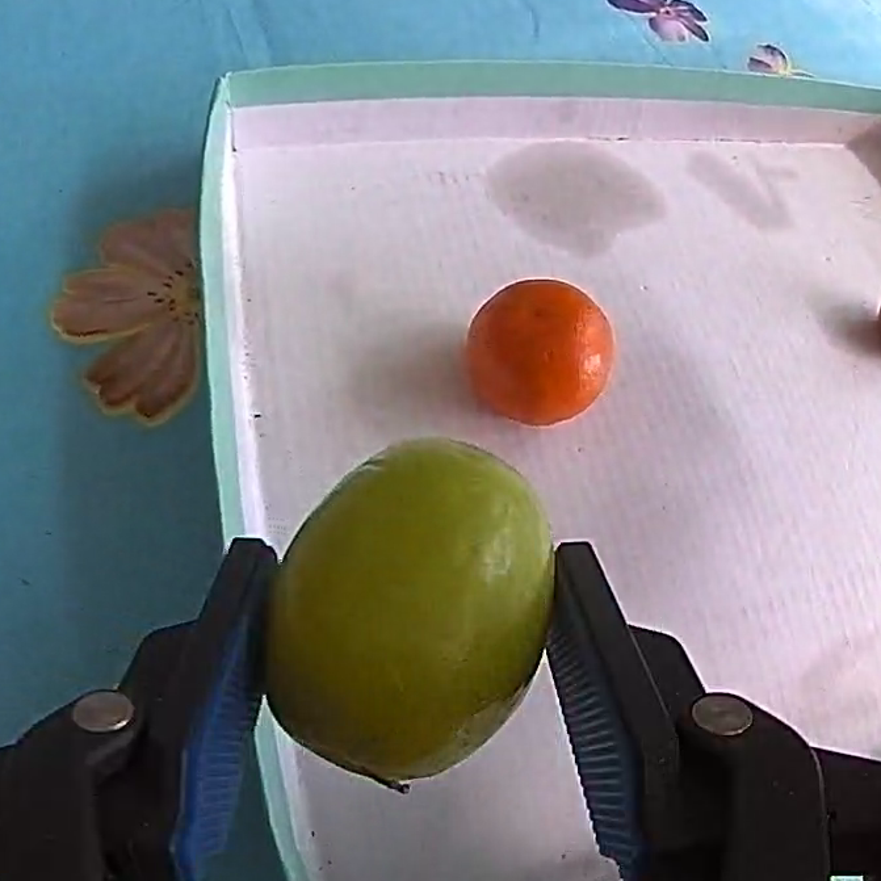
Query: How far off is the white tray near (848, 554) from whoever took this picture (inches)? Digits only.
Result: 7.6
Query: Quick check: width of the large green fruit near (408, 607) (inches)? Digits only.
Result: 1.4
